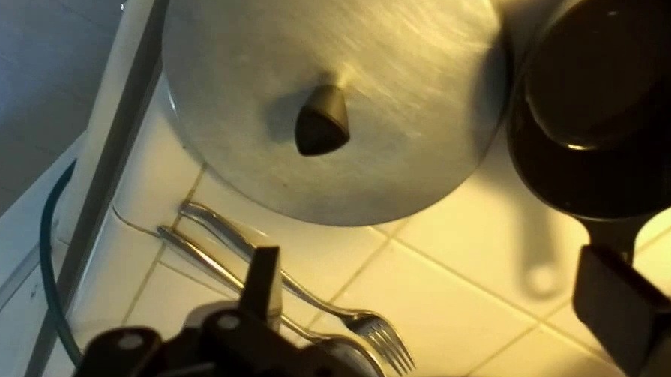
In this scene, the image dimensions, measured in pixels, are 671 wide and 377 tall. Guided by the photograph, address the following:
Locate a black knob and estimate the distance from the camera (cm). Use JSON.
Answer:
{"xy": [322, 123], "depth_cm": 21.1}

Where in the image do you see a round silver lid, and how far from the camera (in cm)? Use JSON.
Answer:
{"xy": [399, 37], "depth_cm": 22.3}

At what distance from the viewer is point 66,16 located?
4.342 ft

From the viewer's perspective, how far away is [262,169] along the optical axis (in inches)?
10.70

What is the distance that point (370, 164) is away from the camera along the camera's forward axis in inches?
10.25

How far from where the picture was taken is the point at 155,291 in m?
0.377

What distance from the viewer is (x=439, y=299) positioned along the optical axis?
34.0 cm

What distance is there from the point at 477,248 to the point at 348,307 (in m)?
0.096

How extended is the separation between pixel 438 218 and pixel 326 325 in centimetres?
11.8

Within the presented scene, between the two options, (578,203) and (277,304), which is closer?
(277,304)

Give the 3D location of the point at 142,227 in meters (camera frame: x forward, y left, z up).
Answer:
(0.343, 0.121, -0.025)

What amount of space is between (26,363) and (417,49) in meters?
0.547

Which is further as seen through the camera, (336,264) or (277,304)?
(336,264)

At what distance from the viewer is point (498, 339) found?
351 mm

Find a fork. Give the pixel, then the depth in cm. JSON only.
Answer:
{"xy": [375, 333], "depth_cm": 36.3}

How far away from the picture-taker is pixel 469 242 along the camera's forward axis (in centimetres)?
31.1

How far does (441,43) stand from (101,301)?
306 millimetres

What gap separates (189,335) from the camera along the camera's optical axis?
118 millimetres

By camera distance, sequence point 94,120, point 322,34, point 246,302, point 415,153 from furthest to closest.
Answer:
point 94,120
point 415,153
point 322,34
point 246,302

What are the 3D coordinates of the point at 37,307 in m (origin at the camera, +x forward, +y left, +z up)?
(0.520, 0.286, -0.114)

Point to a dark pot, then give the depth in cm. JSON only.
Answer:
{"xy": [648, 98], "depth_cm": 24.5}

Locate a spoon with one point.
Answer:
(349, 354)
